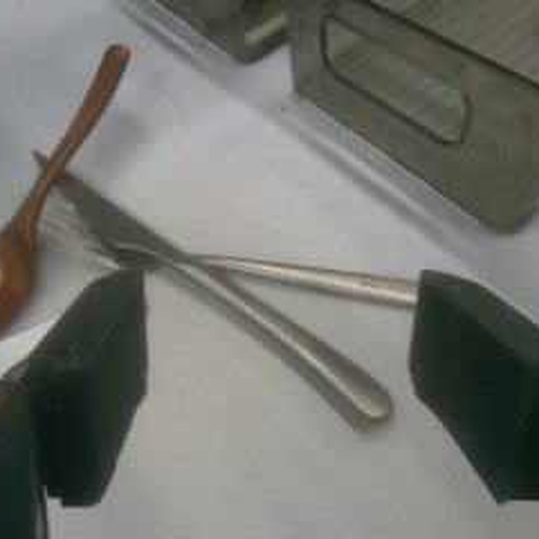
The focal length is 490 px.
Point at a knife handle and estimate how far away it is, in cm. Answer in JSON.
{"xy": [362, 391], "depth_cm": 18.5}
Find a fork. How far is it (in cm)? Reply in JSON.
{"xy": [391, 290], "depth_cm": 20.9}
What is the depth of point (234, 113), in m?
0.287
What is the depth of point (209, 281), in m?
0.221
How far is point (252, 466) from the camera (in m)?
0.185
